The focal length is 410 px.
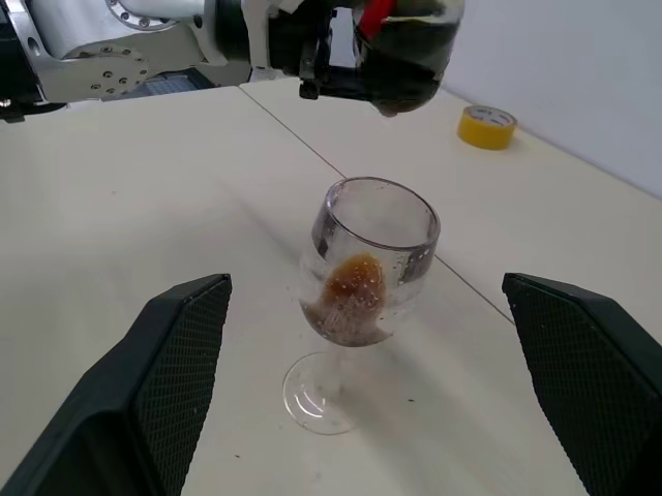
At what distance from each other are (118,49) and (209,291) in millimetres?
218

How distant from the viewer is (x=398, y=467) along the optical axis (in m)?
0.270

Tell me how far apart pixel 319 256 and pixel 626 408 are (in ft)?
0.489

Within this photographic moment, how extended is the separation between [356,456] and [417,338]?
0.375 ft

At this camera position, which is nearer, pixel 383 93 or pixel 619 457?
pixel 619 457

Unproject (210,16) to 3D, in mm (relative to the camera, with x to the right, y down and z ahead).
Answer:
(-67, -134, 230)

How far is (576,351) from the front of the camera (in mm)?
74

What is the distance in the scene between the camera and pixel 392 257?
7.17 inches

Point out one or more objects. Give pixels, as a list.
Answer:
- drink [398, 57]

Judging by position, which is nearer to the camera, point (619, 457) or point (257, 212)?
point (619, 457)

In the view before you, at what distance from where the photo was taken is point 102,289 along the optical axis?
0.360m

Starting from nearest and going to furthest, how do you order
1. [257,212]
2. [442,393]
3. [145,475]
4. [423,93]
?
[145,475], [423,93], [442,393], [257,212]

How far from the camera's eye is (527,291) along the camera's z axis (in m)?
0.093

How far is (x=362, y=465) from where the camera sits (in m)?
0.269

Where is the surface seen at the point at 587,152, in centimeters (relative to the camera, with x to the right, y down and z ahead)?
(41.3, -15.3, 63.4)

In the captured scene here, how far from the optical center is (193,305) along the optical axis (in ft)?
0.255

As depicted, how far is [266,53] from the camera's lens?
23.2 cm

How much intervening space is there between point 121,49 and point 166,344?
23.7 cm
